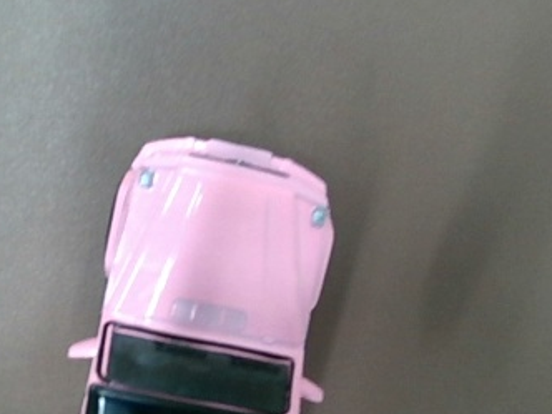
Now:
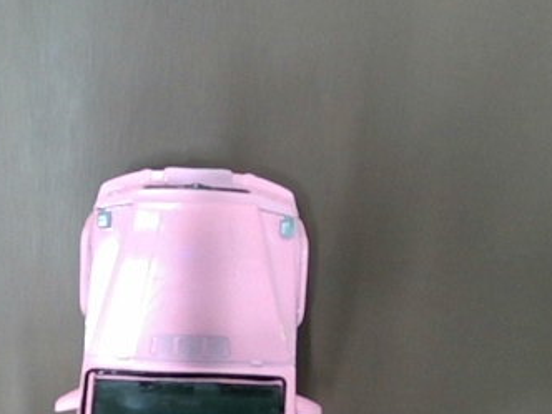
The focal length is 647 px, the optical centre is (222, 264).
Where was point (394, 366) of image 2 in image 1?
[369, 110]
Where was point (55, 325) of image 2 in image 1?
out of view
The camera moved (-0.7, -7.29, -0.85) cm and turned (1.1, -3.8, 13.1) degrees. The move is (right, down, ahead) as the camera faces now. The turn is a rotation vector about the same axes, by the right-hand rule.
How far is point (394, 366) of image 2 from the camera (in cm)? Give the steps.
Same point in image 1: (369, 110)
Lens distortion: small
With the camera's turn undone = (369, 110) rotated by (-1.1, 3.8, -13.1) degrees = (376, 86)
Disparity in y = 86 - 366 = -280 px
Pixels from centre = 86 - 264 = -178 px
Depth = (focal length * move down - pixels from centre * move ahead) / disparity = (647 * (-7.29) - (-178) * (-0.85)) / (-280) = (-4716.63 - 151.3) / (-280) = -4867.93 / (-280) = 17.4 cm
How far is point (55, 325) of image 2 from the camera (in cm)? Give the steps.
Same point in image 1: out of view, so can't triangulate
Estimated depth ≈ 16.9 cm
